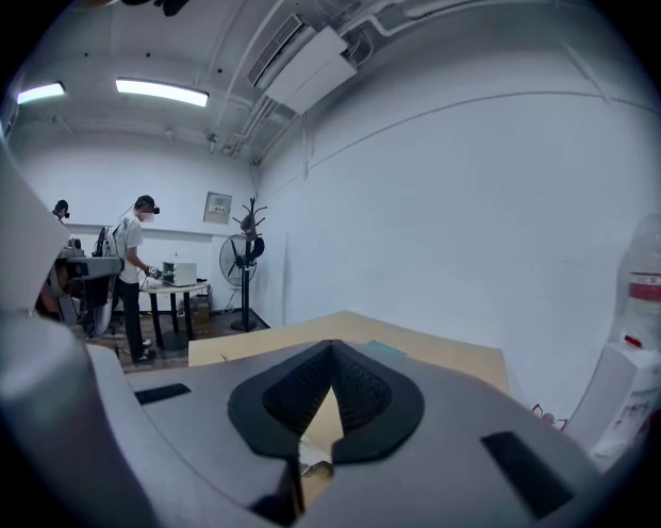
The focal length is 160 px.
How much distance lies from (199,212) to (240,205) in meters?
0.783

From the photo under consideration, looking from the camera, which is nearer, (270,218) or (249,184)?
(270,218)

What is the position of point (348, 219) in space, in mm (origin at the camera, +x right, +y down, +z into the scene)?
(145, -353, 1250)

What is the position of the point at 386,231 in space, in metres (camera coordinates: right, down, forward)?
(0.371, -0.213, 1.013)

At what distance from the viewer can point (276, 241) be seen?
220.7cm

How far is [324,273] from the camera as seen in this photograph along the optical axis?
4.759 feet

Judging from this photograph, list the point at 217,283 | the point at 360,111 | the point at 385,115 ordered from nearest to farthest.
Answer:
the point at 385,115
the point at 360,111
the point at 217,283

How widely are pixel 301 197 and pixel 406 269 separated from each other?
1.407 metres

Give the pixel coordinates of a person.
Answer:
(134, 278)

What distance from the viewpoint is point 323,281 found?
57.28 inches

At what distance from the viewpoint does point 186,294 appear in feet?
5.145

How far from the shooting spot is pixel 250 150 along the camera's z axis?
2.556m

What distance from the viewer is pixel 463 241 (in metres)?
0.684

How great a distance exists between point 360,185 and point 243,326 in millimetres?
2509

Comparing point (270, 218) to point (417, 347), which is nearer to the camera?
point (417, 347)

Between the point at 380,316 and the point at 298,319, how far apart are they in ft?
3.391

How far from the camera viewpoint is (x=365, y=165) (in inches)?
44.45

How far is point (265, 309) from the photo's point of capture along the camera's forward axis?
8.093 ft
